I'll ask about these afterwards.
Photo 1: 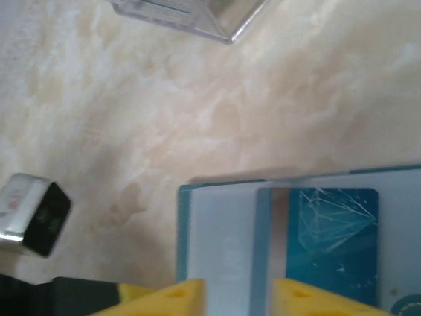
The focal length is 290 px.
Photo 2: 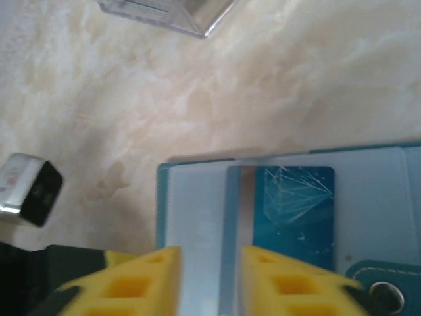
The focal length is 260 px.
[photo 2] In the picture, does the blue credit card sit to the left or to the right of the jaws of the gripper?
right
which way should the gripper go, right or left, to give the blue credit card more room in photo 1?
left
